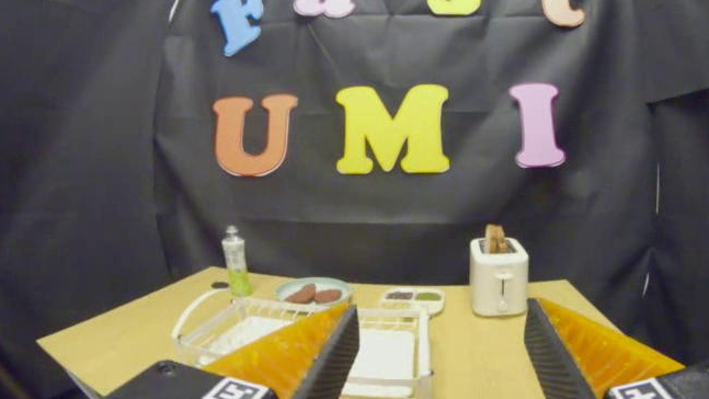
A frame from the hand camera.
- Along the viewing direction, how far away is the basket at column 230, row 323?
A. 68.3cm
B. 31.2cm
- A. 68.3cm
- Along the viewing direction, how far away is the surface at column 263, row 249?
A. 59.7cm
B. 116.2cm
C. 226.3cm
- B. 116.2cm
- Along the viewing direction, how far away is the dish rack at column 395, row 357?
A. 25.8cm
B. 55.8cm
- B. 55.8cm
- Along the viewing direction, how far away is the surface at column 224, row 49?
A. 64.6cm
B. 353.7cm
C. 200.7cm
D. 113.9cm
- D. 113.9cm
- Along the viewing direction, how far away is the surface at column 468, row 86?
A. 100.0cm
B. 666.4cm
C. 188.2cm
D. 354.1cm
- A. 100.0cm
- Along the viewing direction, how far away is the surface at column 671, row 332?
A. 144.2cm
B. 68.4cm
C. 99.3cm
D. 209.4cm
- B. 68.4cm
